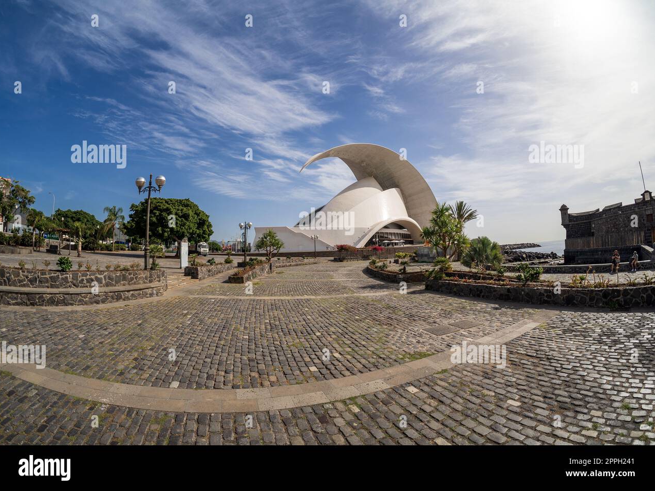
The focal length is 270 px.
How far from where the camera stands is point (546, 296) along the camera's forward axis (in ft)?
32.4

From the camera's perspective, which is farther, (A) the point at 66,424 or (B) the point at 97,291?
(B) the point at 97,291

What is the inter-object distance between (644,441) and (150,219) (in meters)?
47.1

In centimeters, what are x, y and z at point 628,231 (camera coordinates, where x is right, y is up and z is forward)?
(3070, 146, 2788)

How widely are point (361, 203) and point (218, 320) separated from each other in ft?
181

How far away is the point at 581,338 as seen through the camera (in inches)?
244

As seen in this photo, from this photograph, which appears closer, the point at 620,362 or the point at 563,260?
the point at 620,362

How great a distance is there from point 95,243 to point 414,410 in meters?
55.1

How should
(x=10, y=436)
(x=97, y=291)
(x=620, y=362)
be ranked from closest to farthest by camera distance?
(x=10, y=436), (x=620, y=362), (x=97, y=291)

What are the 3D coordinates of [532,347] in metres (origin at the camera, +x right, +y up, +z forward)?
(4.35, -2.16, 5.78)

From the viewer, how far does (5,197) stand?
139 ft

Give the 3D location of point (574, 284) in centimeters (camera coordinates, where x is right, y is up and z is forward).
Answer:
(892, -141, 984)

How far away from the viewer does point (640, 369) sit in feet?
14.9

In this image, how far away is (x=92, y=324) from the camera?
25.1 feet

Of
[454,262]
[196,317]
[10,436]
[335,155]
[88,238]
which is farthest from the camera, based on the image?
[335,155]

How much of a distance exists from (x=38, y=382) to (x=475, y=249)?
67.6 feet

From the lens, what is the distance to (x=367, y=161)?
228 feet

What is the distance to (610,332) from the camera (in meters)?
6.49

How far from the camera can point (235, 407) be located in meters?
3.68

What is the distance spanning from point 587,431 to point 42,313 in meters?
13.5

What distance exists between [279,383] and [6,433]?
3.15 m

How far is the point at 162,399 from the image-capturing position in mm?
3858

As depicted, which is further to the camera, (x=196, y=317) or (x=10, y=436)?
(x=196, y=317)
